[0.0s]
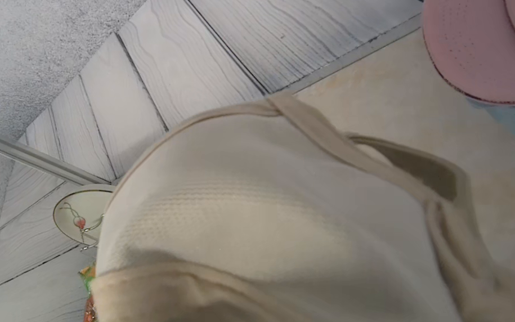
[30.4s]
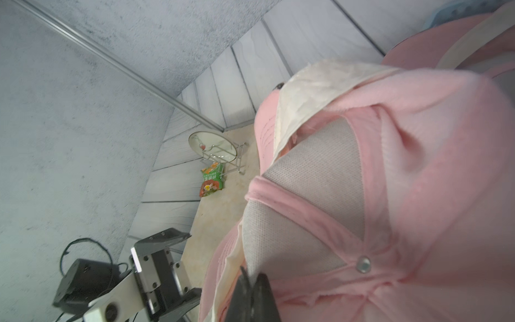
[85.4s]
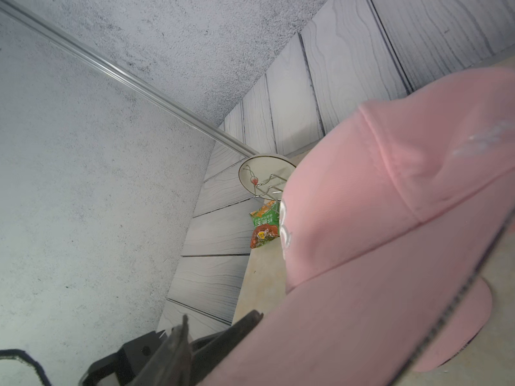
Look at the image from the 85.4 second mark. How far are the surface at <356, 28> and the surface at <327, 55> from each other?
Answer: 62 mm
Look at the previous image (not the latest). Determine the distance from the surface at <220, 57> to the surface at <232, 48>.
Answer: 50 mm
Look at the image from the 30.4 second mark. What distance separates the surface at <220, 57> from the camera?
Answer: 552 mm
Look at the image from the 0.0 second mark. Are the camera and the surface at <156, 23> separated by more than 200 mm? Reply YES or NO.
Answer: YES
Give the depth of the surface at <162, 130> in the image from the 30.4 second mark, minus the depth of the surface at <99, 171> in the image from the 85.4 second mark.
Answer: 212 mm
